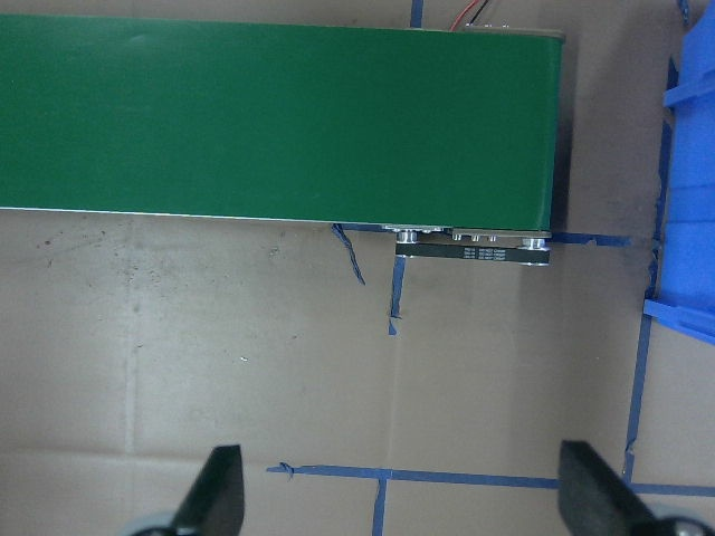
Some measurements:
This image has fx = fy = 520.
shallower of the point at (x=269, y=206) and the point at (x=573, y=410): the point at (x=269, y=206)
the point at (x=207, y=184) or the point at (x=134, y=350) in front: the point at (x=207, y=184)
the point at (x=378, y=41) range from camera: 399 millimeters
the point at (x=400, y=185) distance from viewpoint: 409 millimeters
